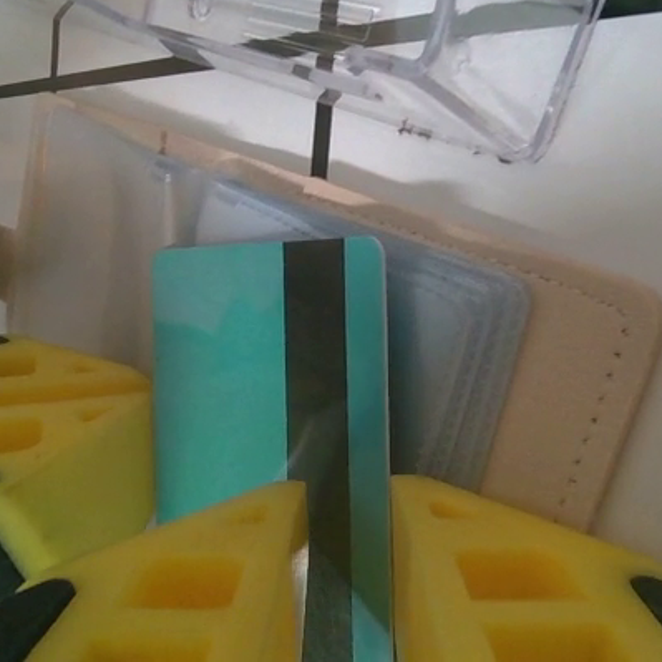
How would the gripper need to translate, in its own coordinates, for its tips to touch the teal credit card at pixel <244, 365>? Left by 0.017 metres / up by 0.012 metres / forward by 0.020 metres.
